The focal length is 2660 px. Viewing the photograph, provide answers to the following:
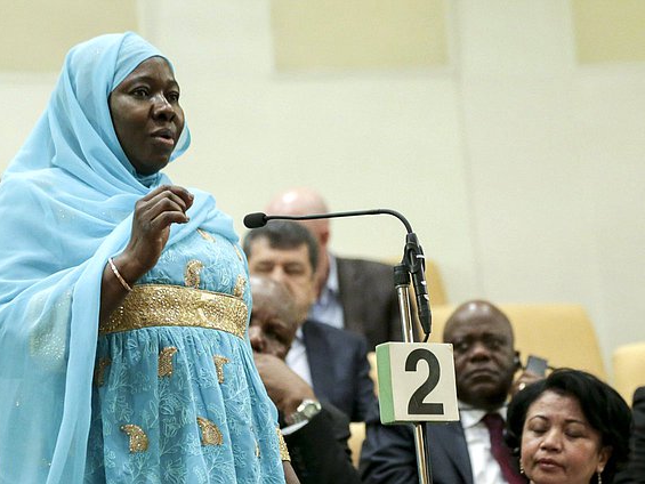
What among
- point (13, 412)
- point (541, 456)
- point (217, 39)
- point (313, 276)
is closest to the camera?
point (13, 412)

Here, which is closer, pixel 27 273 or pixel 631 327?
pixel 27 273

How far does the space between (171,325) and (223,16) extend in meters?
7.67

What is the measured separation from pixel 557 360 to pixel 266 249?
1.86 metres

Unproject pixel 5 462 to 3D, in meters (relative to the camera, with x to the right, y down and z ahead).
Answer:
(-0.56, 0.39, 4.69)

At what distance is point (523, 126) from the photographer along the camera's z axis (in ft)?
41.7

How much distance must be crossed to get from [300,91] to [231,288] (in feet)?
24.4

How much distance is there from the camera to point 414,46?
12911 mm

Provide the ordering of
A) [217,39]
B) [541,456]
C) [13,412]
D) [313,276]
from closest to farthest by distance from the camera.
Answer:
[13,412] < [541,456] < [313,276] < [217,39]

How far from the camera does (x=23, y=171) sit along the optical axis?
17.1 ft

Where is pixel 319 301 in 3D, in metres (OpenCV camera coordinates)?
(-0.01, 0.24, 10.67)

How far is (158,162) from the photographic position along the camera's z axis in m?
5.24

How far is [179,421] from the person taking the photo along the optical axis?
475 centimetres

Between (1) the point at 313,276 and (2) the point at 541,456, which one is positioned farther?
(1) the point at 313,276

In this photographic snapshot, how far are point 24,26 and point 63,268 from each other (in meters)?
7.31

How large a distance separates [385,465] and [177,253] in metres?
2.79

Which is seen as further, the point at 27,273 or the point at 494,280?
the point at 494,280

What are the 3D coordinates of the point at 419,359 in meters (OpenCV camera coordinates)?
(0.17, 0.21, 4.79)

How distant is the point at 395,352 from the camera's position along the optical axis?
186 inches

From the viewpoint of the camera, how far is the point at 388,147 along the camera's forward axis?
12.5 m

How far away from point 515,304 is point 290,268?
103 inches

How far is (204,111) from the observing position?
40.2 feet

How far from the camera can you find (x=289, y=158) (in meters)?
12.4
